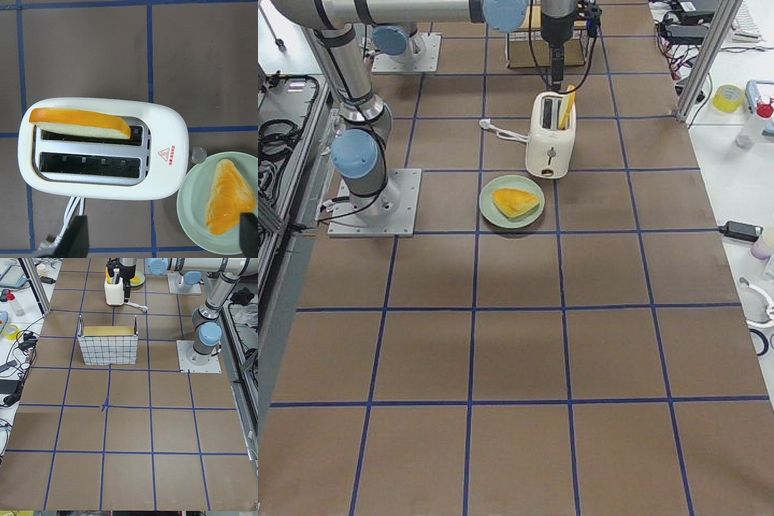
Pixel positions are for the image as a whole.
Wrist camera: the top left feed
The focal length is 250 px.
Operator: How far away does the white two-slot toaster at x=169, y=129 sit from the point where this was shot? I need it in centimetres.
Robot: Its depth is about 31.5 centimetres.
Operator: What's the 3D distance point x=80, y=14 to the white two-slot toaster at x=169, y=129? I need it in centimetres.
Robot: I get 30.1 centimetres.
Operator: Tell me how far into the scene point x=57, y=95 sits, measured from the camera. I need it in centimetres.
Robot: Its depth is about 48.8 centimetres.
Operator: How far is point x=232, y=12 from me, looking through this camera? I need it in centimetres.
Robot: Roughly 45.2 centimetres from the viewpoint.
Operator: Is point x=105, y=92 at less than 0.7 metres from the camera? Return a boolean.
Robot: True
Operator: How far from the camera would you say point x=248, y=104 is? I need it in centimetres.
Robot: Roughly 46.4 centimetres from the viewpoint.
